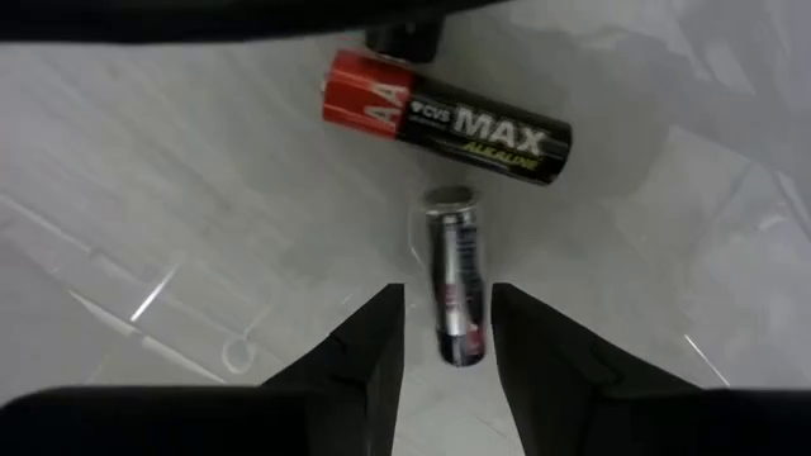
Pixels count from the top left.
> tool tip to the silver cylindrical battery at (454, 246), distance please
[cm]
approximately 2.5 centimetres
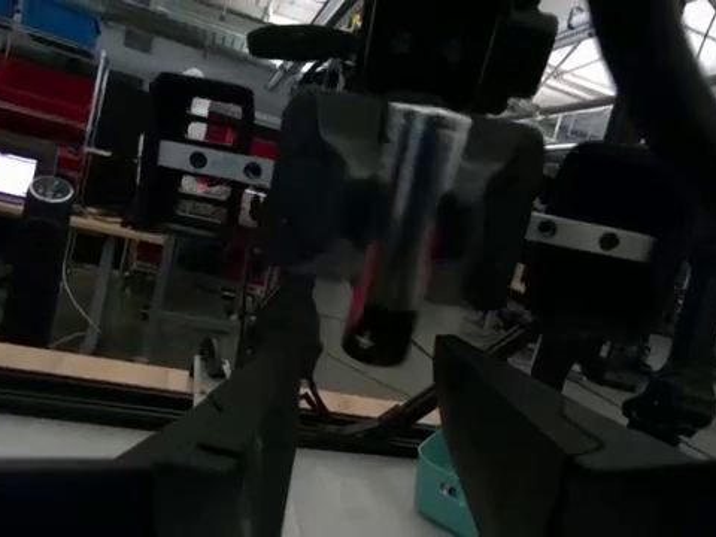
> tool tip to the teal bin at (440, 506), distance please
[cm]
approximately 43.2 centimetres
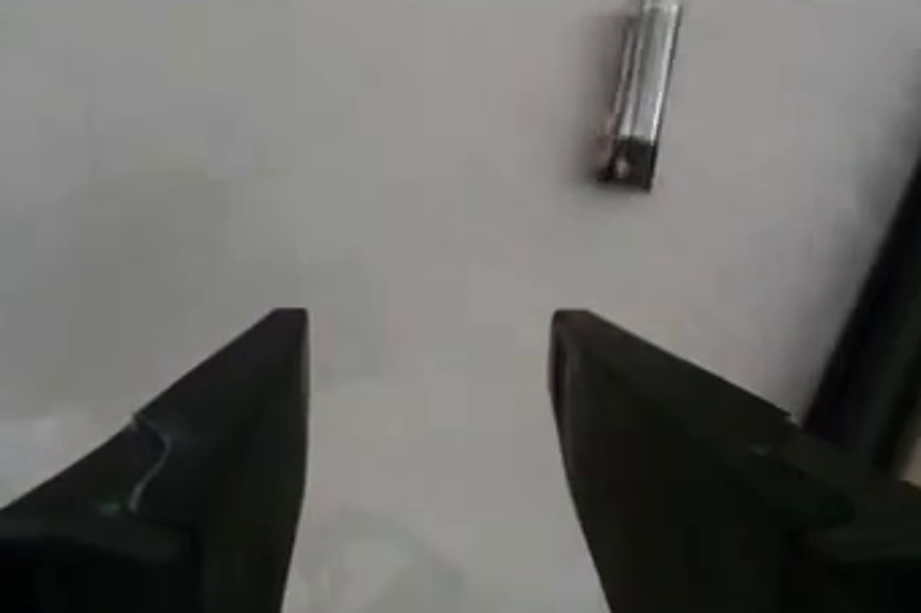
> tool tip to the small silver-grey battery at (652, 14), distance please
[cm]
approximately 15.9 centimetres
